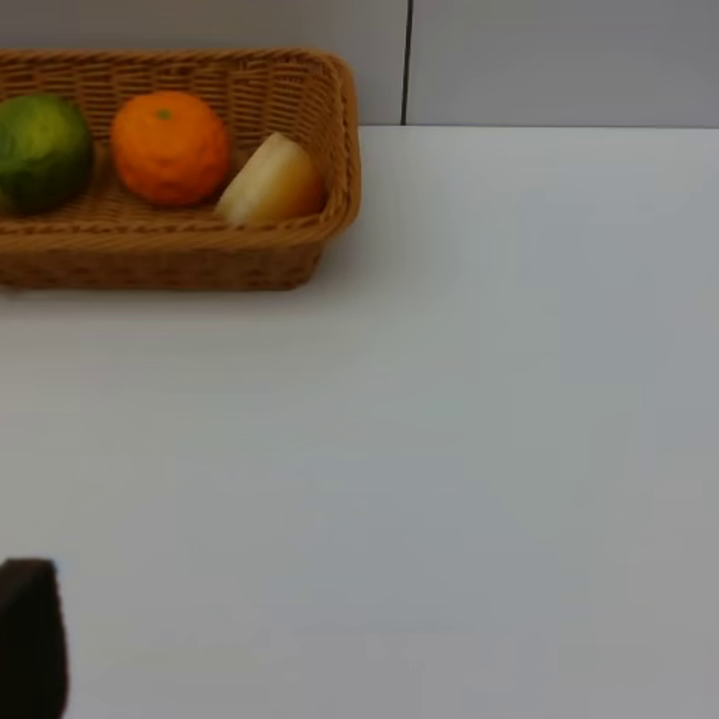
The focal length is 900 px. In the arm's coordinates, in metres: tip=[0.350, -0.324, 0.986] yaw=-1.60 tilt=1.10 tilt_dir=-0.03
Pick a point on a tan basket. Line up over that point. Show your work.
Tan basket: pixel (114, 262)
Where the gripper would land: below the image
Error right in the image ≈ -0.142 m
Error up in the image ≈ 0.321 m
Image right, in the arm's axes = (cos(yaw), sin(yaw)) = (cos(-1.60), sin(-1.60)) = (-0.029, -1.000)
Image up, in the arm's axes = (-sin(yaw), cos(yaw)) = (1.000, -0.029)
Move = error right × image right + error up × image up = -0.142 × (-0.029, -1.000) + 0.321 × (1.000, -0.029) = (0.325, 0.133) m
Goal = tip + move = (0.350, -0.324) + (0.325, 0.133) = (0.675, -0.191) m
Distance to move = √(0.325² + 0.133²) = 0.351 m
Lined up already (within 0.02 m)? 0.351 ≥ 0.02, so no
